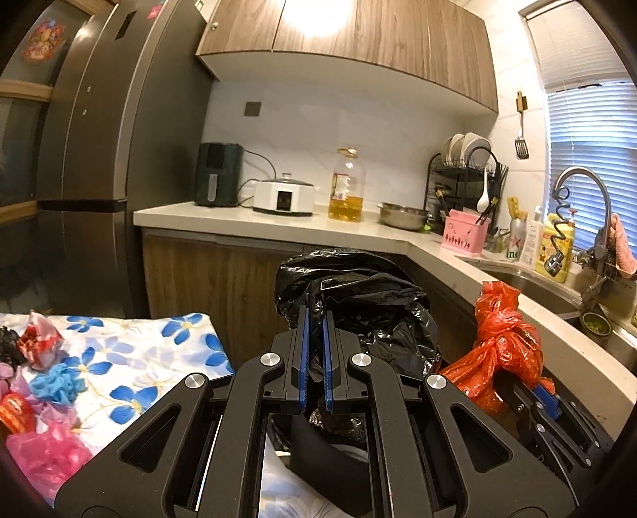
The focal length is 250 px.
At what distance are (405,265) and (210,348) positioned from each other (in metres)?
0.65

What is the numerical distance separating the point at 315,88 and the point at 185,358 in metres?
1.36

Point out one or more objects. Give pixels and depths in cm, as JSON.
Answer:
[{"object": "floral tablecloth", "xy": [159, 359], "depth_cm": 31.0}]

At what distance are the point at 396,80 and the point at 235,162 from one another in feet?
2.88

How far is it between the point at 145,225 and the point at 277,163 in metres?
0.75

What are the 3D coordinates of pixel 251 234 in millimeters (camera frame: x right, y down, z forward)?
(-202, -60, 747)

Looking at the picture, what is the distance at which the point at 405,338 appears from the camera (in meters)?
0.12

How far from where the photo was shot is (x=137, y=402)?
207 mm

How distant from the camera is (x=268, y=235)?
29.52 inches

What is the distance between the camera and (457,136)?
941 mm

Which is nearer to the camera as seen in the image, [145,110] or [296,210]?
[145,110]

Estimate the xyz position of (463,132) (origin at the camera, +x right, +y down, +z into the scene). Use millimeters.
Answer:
(939, -773, 1197)

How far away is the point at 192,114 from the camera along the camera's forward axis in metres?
0.95

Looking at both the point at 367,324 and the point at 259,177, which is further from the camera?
the point at 259,177

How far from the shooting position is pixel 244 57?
0.81 metres

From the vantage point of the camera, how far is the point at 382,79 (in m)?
0.93

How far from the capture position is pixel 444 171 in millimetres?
1146

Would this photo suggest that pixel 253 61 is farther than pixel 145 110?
Yes
